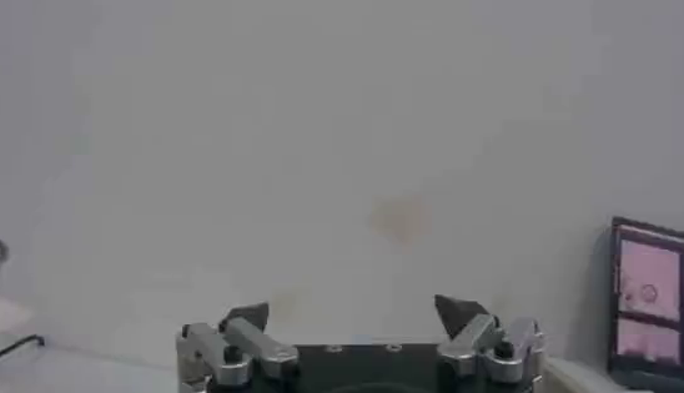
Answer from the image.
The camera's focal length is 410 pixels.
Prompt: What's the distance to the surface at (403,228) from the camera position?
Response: 64.7 cm

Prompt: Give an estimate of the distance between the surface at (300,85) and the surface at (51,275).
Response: 48.8 cm

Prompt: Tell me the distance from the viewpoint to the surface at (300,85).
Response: 62.5 cm

